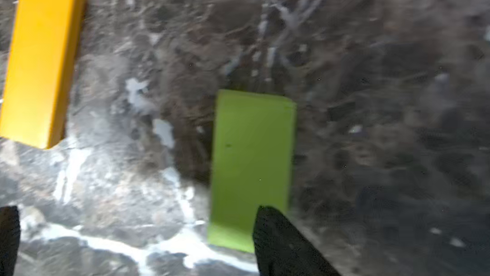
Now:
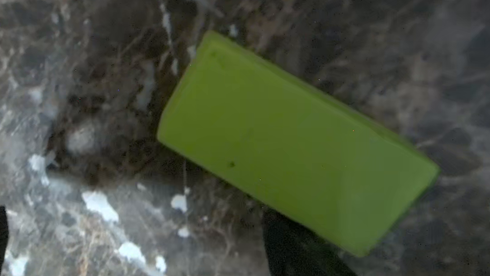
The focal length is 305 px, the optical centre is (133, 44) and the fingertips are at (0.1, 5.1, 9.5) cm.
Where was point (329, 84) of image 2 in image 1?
[352, 105]
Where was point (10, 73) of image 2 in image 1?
[142, 17]
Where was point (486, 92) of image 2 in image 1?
[444, 147]
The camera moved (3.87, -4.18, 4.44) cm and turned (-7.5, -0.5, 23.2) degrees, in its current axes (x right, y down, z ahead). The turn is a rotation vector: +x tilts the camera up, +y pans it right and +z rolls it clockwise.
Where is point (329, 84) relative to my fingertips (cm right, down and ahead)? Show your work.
Match in image 1: (352, 105)
Lens distortion: small
With the camera's turn undone = (352, 105) rotated by (7.5, 0.5, -23.2) degrees = (355, -26)
Parallax in y = -26 − 84 = -110 px
Pixels from centre = -26 − 44 = -70 px
Depth = (focal length × move down − pixels from centre × move ahead) / parallax = (305 × (-4.18) − (-70) × 4.44) / (-110) = (-1274.9 − (-310.8)) / (-110) = -964.1 / (-110) = 8.8 cm
Right of the camera = (x − centre x) × depth / focal length = (329 − 133) × 8.8 / 305 = 5.7 cm
Down from the camera = (y − centre y) × depth / focal length = (84 − 44) × 8.8 / 305 = 1.2 cm
From the fingertips = (right, down, depth) − fingertips = (5.7, 1.2, 8.8) − (0.1, 5.1, 9.5) = (5.6, -3.9, -0.7) cm
Between the fingers? no
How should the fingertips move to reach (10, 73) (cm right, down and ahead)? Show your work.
Match in image 1: (142, 17)
Lens distortion: small
With the camera's turn undone = (142, 17) rotated by (7.5, 0.5, -23.2) degrees = (125, -25)
Parallax in x = 125 − 10 = 115 px
Pixels from centre = 125 − 133 = -8 px
Depth = (focal length × move right − pixels from centre × move ahead) / parallax = (305 × 3.87 − (-8) × 4.44) / 115 = (1180.35 − (-35.52)) / 115 = 1215.87 / 115 = 10.6 cm
Right of the camera = (x − centre x) × depth / focal length = (10 − 133) × 10.6 / 305 = -4.3 cm
Down from the camera = (y − centre y) × depth / focal length = (73 − 44) × 10.6 / 305 = 1.0 cm
From the fingertips = (right, down, depth) − fingertips = (-4.3, 1.0, 10.6) − (0.1, 5.1, 9.5) = (-4.4, -4.1, 1.1) cm
Between the fingers? no
